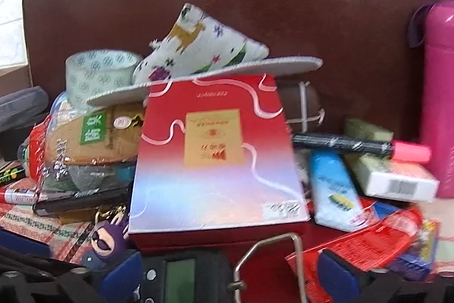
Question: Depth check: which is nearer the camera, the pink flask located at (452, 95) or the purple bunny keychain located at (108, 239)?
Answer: the purple bunny keychain

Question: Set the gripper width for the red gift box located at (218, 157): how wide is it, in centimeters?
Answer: 9.9 cm

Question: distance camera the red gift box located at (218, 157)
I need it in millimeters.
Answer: 197 mm

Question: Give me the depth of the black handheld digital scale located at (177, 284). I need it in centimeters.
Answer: 16.5 cm

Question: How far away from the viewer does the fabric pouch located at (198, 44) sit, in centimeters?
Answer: 25.6 cm

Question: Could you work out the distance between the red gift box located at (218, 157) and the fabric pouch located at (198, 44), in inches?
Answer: 4.7 in

